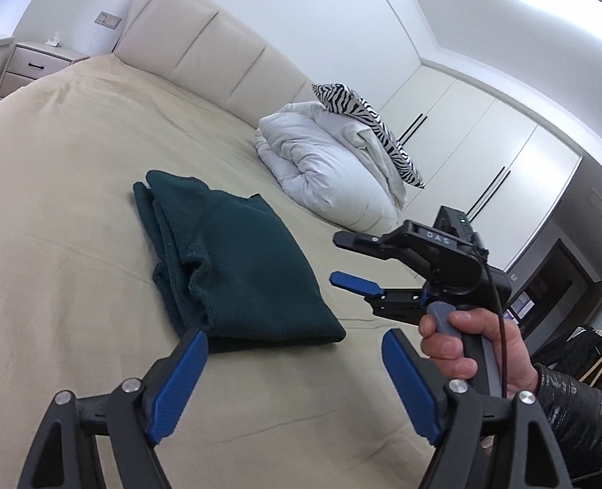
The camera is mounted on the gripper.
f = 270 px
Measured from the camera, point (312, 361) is 26.3 centimeters away.
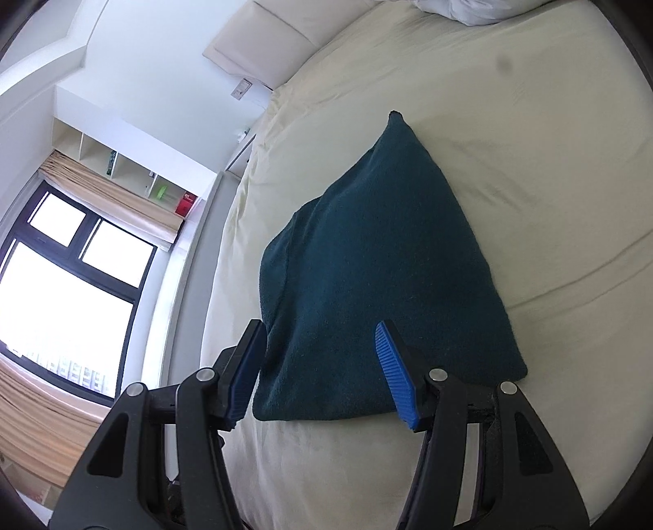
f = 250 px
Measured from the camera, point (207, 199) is 160.6 centimeters away.
